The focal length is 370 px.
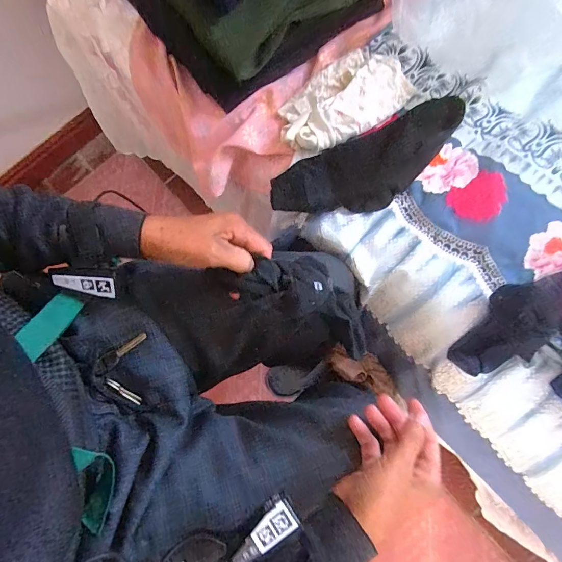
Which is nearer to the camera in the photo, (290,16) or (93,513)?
(93,513)

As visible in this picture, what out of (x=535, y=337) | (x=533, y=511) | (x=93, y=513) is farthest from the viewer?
(x=533, y=511)

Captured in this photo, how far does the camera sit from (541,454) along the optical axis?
1.585 feet

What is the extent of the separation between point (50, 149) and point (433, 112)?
97.4 centimetres

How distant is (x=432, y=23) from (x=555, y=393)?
52.3 cm

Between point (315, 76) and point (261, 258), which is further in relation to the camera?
point (315, 76)

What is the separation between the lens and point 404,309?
0.514m

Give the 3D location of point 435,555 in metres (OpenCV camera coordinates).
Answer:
(0.364, 0.647, 0.881)

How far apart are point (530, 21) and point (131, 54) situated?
58.1cm

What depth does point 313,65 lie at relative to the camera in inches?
21.73

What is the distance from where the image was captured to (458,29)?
52.2 centimetres

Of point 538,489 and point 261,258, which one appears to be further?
point 538,489

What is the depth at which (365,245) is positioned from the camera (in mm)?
519

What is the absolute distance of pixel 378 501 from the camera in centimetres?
32.8

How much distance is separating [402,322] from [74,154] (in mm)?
1010

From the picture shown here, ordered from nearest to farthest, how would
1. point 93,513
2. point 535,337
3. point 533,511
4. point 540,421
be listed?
point 93,513 < point 535,337 < point 540,421 < point 533,511

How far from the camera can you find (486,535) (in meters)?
0.868

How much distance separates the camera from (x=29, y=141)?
96.8 cm

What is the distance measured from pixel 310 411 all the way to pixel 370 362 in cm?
21.2

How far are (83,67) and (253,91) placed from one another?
1.319 feet

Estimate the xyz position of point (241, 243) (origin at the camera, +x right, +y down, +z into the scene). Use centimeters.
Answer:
(-4.1, -3.9, 38.7)

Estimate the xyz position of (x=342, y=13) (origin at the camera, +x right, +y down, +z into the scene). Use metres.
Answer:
(0.085, -0.368, 0.514)

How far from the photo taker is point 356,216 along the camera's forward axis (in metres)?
0.523
